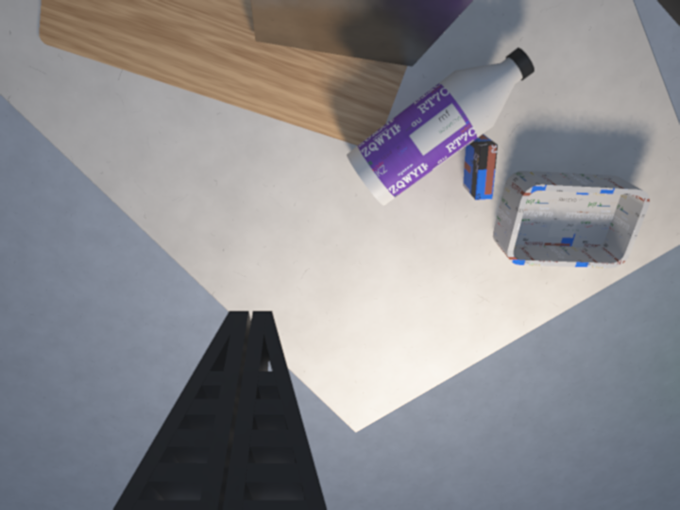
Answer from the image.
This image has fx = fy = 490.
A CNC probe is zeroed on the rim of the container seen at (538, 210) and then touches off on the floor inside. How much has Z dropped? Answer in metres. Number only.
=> 0.043
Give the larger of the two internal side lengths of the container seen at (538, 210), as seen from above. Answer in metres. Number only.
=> 0.142
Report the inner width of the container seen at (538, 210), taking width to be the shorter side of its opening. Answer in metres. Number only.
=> 0.089
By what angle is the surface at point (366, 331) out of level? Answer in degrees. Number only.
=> 0
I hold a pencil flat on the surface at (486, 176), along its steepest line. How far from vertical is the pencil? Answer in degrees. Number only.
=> 90
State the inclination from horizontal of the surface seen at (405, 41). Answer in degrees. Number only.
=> 67
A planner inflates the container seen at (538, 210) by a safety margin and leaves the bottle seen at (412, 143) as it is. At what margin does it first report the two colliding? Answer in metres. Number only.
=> 0.085
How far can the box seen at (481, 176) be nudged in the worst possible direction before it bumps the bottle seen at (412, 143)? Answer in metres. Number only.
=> 0.007
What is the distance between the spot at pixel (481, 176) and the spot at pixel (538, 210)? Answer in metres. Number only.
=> 0.121
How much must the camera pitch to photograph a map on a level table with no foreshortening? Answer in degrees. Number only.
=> 28
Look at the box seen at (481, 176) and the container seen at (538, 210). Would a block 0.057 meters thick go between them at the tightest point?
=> No
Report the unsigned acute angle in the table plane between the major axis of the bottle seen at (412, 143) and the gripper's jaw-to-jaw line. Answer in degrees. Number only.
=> 38
